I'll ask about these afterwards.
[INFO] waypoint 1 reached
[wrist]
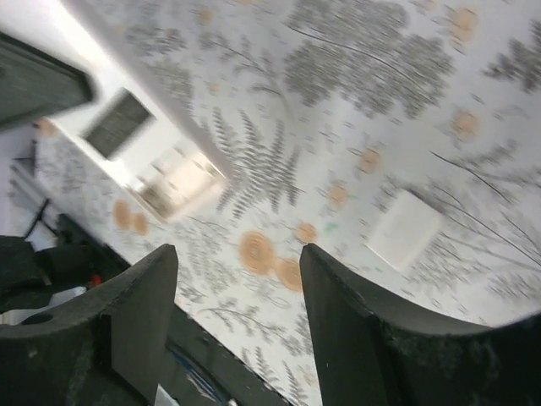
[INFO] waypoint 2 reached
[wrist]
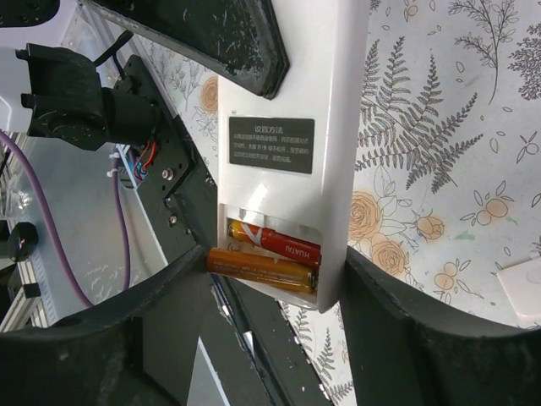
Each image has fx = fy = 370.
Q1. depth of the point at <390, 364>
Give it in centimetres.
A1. 8.0 centimeters

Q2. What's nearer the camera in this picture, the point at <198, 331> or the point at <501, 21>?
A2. the point at <198, 331>

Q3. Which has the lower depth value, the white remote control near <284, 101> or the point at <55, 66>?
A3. the white remote control near <284, 101>

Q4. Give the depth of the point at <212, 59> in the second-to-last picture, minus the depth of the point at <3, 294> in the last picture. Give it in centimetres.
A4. -200.8 centimeters

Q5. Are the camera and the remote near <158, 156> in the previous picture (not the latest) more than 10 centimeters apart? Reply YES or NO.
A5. YES

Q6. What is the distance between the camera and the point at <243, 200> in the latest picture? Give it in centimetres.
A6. 13.5 centimeters

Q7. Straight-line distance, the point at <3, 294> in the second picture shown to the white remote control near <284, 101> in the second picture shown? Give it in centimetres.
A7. 289.2 centimeters

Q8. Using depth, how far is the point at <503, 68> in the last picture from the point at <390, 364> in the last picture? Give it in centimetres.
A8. 23.2 centimeters

